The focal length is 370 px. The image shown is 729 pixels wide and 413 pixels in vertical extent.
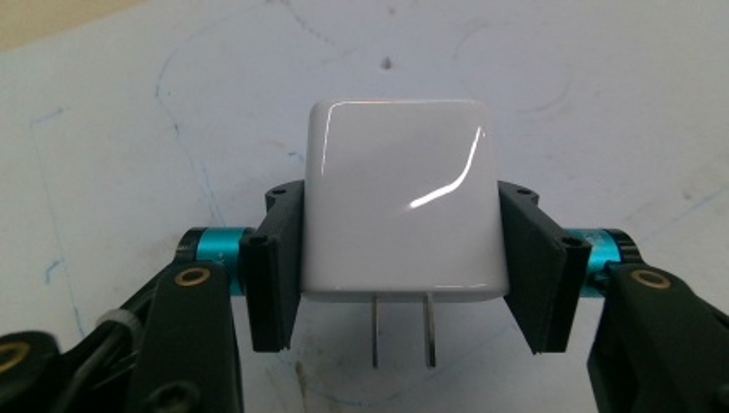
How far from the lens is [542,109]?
156mm

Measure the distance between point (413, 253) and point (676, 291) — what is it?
0.163ft

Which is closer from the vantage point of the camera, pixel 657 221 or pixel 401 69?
pixel 657 221

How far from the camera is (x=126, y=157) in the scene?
14.9 cm

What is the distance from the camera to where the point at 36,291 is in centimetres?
12.8

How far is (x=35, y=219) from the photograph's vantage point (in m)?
0.14

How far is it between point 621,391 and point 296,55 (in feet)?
0.54

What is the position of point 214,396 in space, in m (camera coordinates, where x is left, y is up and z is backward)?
(0.019, -0.024, -0.047)

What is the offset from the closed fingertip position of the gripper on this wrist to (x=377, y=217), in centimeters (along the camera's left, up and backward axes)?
(0.7, 0.5, 2.2)

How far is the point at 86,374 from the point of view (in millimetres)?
58

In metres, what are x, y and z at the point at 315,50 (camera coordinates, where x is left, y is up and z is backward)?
(0.023, 0.071, -0.171)

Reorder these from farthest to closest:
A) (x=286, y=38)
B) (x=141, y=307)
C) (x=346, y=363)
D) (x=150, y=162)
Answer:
(x=286, y=38), (x=150, y=162), (x=346, y=363), (x=141, y=307)

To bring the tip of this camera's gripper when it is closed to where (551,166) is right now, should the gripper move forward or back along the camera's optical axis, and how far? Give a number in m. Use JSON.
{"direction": "forward", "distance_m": 0.032}

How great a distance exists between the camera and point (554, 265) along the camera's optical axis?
73 mm

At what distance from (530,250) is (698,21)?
0.590 ft

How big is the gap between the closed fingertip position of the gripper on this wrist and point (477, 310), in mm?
40

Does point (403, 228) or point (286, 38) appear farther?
point (286, 38)

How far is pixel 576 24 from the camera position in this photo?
0.17m

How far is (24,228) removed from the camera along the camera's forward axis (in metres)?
0.14

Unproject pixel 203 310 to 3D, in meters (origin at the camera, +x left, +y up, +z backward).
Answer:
(0.027, -0.017, -0.062)

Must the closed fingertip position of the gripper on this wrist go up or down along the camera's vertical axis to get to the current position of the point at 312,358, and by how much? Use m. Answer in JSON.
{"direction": "down", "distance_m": 0.041}

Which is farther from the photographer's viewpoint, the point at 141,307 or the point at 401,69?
the point at 401,69

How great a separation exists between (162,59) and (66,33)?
5.3 centimetres

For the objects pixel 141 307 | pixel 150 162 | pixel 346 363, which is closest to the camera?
pixel 141 307

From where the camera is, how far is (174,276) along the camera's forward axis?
70mm

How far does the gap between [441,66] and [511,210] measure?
9.9 centimetres

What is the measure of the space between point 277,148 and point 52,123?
3.87 inches
